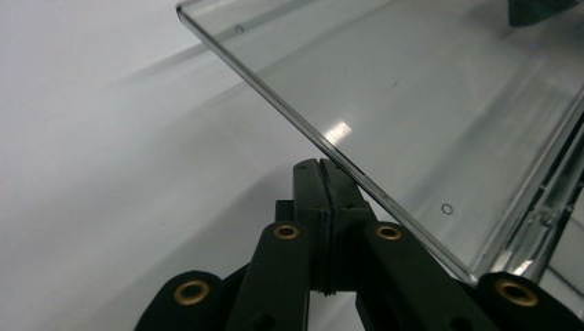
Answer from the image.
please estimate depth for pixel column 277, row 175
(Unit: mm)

126 mm

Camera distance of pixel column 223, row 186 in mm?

119 mm

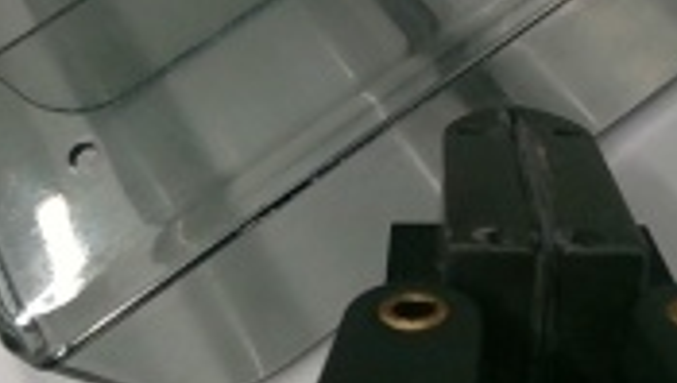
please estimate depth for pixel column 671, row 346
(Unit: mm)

64 mm

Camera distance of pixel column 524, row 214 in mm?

78 mm

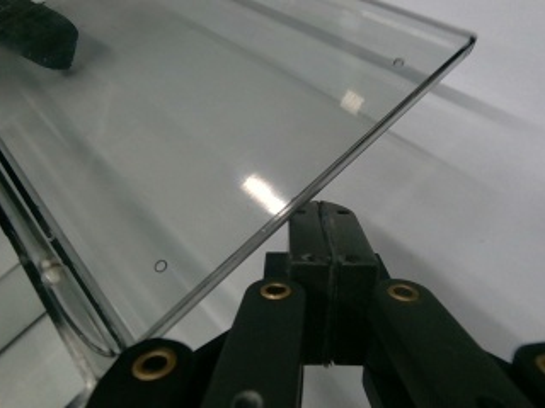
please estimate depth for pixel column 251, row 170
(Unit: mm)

145 mm

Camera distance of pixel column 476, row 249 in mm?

115 mm

